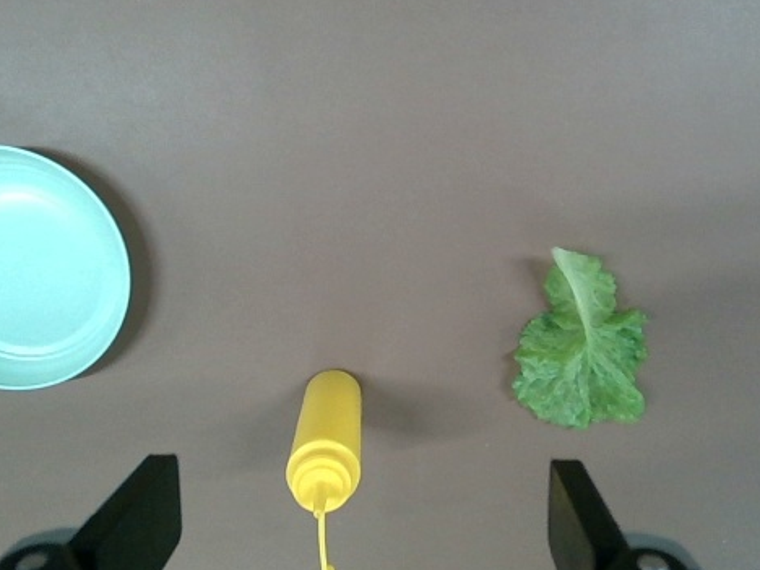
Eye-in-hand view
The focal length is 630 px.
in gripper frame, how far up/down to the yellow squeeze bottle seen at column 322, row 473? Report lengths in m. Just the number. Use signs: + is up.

-0.109

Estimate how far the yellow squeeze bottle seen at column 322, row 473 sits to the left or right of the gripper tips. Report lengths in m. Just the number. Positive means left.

0.043

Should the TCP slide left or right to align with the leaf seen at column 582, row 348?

right

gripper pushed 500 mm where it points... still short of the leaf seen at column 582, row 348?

no

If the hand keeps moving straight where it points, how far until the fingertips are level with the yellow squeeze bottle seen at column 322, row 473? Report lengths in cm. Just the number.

21.8

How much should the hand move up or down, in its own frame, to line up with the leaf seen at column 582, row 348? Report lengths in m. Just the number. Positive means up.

-0.065

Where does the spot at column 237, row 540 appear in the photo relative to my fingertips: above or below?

below

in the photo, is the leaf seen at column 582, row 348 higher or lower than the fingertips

higher

